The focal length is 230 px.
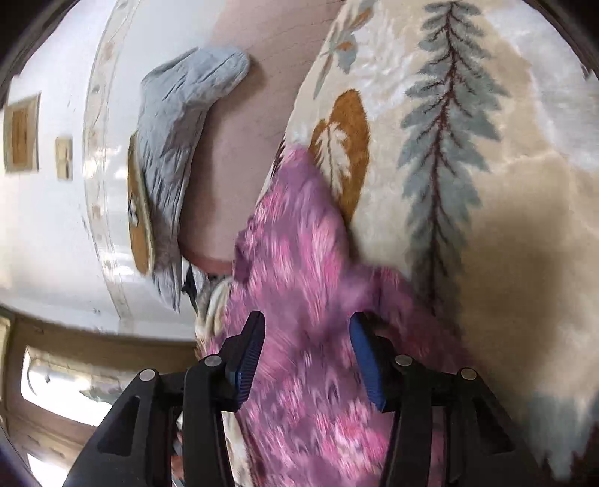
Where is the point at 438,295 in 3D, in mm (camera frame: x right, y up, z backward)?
(71, -21, -104)

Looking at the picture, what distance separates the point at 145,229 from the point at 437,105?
46.3 centimetres

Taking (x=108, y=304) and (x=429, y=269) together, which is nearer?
(x=429, y=269)

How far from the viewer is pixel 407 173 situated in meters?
0.121

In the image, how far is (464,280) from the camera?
3.59 inches

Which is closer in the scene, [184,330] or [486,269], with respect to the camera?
[486,269]

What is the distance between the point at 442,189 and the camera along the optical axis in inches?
3.94

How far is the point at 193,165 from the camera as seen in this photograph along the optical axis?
1.222 ft

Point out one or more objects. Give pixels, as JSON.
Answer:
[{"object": "blanket", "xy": [505, 262]}]

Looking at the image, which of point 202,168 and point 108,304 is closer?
point 202,168

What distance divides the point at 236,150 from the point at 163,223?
0.642ft

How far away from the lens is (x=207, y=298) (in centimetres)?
62.9

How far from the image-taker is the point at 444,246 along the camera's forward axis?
0.101 meters

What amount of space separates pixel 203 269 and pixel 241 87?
17.28 inches

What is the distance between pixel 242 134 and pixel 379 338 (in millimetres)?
382

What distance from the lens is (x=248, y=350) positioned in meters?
0.088

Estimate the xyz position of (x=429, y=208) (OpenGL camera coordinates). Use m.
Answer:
(0.068, 0.025, -0.109)

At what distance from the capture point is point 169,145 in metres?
0.300
